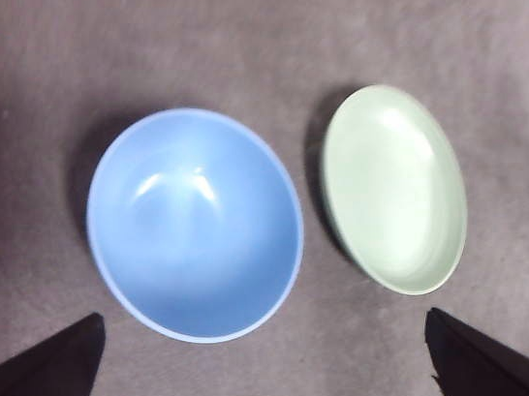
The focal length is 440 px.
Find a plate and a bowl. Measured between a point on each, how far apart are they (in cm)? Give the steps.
Plate: pixel (394, 189), depth ~ 43.8 cm
Bowl: pixel (195, 224), depth ~ 30.7 cm
Gap across the image ~ 18.0 cm
Depth gap = 43.8 - 30.7 = 13.1 cm
Total distance = sqrt(gap across the image**2 + depth gap**2) = sqrt(18.0**2 + 13.1**2) = 22.3 cm
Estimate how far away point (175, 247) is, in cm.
29.7
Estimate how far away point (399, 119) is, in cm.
45.2
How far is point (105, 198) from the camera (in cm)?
25.1
